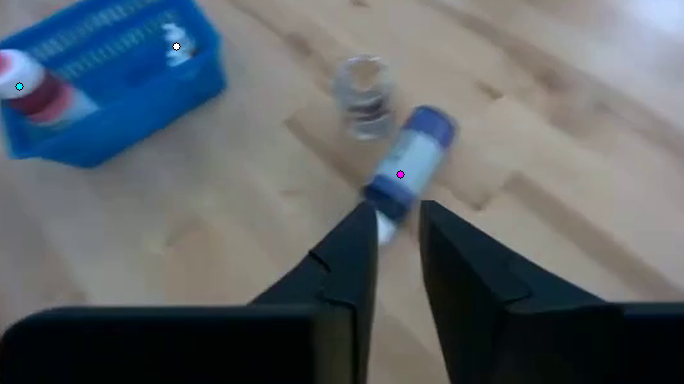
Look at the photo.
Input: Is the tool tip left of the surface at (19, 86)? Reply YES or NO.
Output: NO
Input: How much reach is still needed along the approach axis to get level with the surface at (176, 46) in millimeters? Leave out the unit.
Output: 226
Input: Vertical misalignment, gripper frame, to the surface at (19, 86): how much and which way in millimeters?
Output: 8 up
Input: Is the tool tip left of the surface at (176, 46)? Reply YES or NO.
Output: NO
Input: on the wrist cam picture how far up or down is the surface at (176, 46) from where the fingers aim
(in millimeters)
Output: 23 up
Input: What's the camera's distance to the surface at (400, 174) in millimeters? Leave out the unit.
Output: 260
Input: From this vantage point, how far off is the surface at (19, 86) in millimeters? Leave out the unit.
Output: 246
